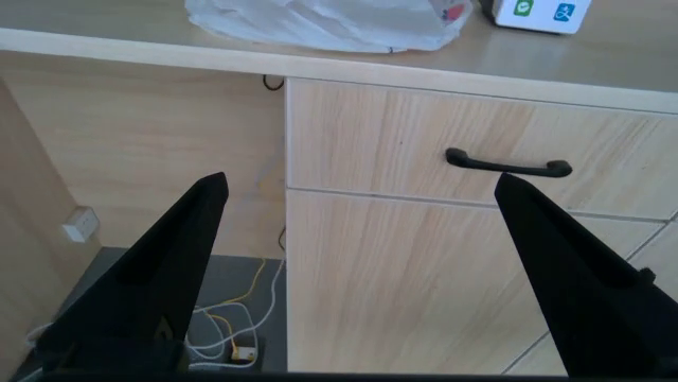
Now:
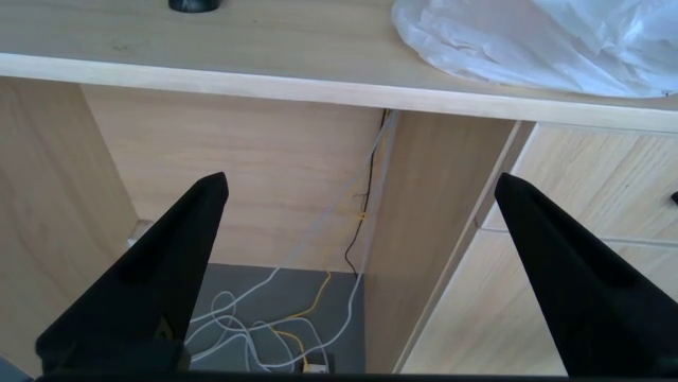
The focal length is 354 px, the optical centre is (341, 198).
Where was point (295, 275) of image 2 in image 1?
[235, 262]
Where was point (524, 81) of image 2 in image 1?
[264, 37]
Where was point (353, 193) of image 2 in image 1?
[279, 179]
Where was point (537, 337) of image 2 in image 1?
[399, 306]
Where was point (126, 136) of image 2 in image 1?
[52, 120]
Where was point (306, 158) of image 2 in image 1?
[229, 144]
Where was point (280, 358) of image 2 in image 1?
[210, 340]
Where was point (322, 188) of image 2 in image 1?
[249, 174]
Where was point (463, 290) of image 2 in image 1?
[303, 253]
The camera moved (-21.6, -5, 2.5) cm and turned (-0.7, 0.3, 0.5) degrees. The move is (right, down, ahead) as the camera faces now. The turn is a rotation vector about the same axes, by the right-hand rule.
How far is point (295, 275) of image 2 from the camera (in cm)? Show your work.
Same point in image 1: (235, 262)
Lens distortion: small
Corrected for the turn = (235, 262) rotated by (0.7, -0.3, -0.5) degrees = (234, 259)
Disparity in x = 234 - 295 = -61 px
Pixels from centre = 234 - 341 = -107 px
Depth = (focal length · move right - pixels from centre · move ahead) / disparity = (354 · (-21.6) - (-107) · 2.5) / (-61) = (-7646.4 - (-267.5)) / (-61) = -7378.9 / (-61) = 121.0 cm
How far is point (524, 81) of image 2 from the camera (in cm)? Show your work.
Same point in image 1: (264, 37)
Lens distortion: small
Corrected for the turn = (264, 37) rotated by (0.7, -0.3, -0.5) degrees = (260, 32)
Disparity in x = 260 - 524 = -264 px
Pixels from centre = 260 - 341 = -81 px
Depth = (focal length · move right - pixels from centre · move ahead) / disparity = (354 · (-21.6) - (-81) · 2.5) / (-264) = (-7646.4 - (-202.5)) / (-264) = -7443.9 / (-264) = 28.2 cm
